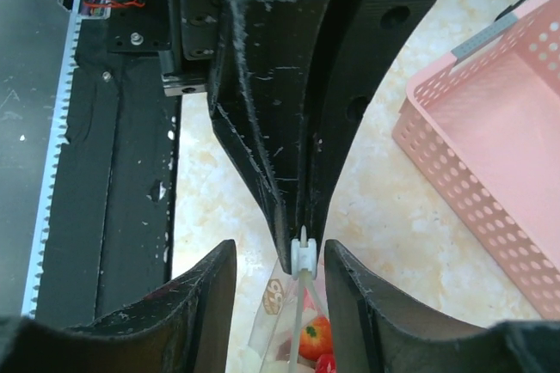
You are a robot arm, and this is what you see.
Q: How far laterally do the gripper fingers have to travel to be aligned with the zipper at (302, 255)? Reply in plain English.
A: For the fingers to line up with the zipper at (302, 255), the hand should shift 9 millimeters to the right.
